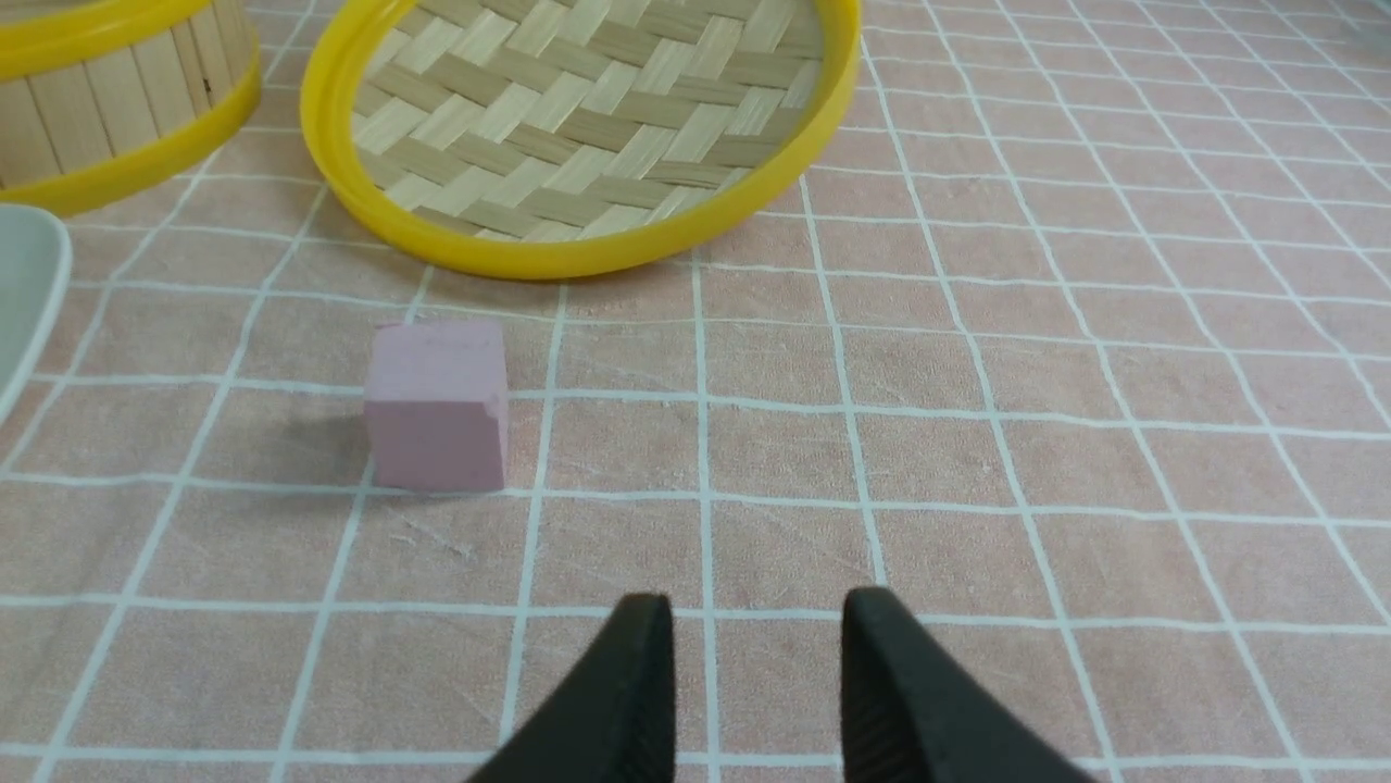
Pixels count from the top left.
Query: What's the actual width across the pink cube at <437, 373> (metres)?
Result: ~0.036 m
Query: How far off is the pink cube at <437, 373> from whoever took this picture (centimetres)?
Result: ~26.3 cm
